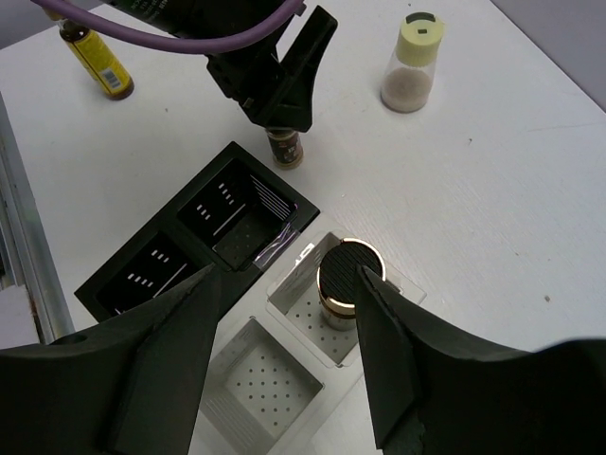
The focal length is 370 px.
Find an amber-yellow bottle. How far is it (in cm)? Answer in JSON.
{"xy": [82, 40], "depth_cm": 43.7}
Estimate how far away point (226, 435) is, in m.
0.27
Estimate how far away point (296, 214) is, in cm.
31.2
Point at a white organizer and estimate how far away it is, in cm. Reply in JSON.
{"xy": [282, 369], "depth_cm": 37.0}
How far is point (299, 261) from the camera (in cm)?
29.8
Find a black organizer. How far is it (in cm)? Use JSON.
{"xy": [237, 206], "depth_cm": 39.8}
